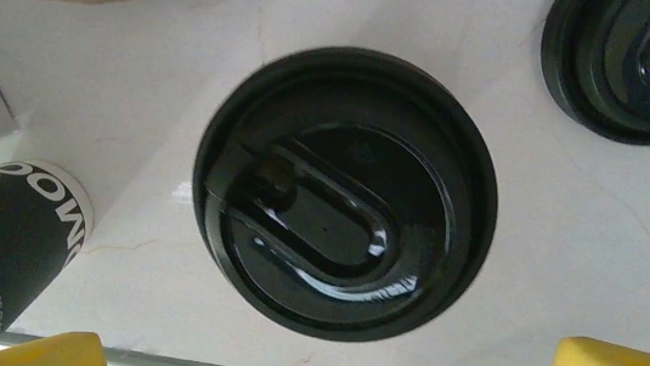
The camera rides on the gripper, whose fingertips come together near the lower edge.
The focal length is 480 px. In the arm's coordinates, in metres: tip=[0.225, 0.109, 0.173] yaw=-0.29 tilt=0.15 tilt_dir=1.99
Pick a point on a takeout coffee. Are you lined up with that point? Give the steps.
Takeout coffee: at (346, 192)
Going straight down, the gripper lands at: (341, 263)
Gap right in the picture: about 0.001 m
Gap up in the picture: about 0.021 m
Picture right, in the arm's axes = (cos(yaw), sin(yaw)) = (cos(-0.29), sin(-0.29)) = (0.958, -0.286)
Picture up, in the arm's axes = (-sin(yaw), cos(yaw)) = (0.286, 0.958)
Move = gap right * picture right + gap up * picture up = 0.001 * (0.958, -0.286) + 0.021 * (0.286, 0.958) = (0.007, 0.020) m
New position = tip + move = (0.225, 0.109) + (0.007, 0.020) = (0.232, 0.129) m
Length of the move = sqrt(0.007^2 + 0.020^2) = 0.021 m
Lined up (within 0.02 m)? 0.021 >= 0.02, so no
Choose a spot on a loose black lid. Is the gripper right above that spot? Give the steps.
Loose black lid: at (639, 33)
Going straight down, the gripper lands at: (341, 263)
Gap right in the picture: about 0.108 m
Gap up in the picture: about 0.056 m
Picture right, in the arm's axes = (cos(yaw), sin(yaw)) = (cos(-0.29), sin(-0.29)) = (0.958, -0.286)
Picture up, in the arm's axes = (-sin(yaw), cos(yaw)) = (0.286, 0.958)
Move = gap right * picture right + gap up * picture up = 0.108 * (0.958, -0.286) + 0.056 * (0.286, 0.958) = (0.119, 0.023) m
New position = tip + move = (0.225, 0.109) + (0.119, 0.023) = (0.344, 0.132) m
Length of the move = sqrt(0.119^2 + 0.023^2) = 0.121 m
Lined up (within 0.02 m)? 0.121 >= 0.02, so no
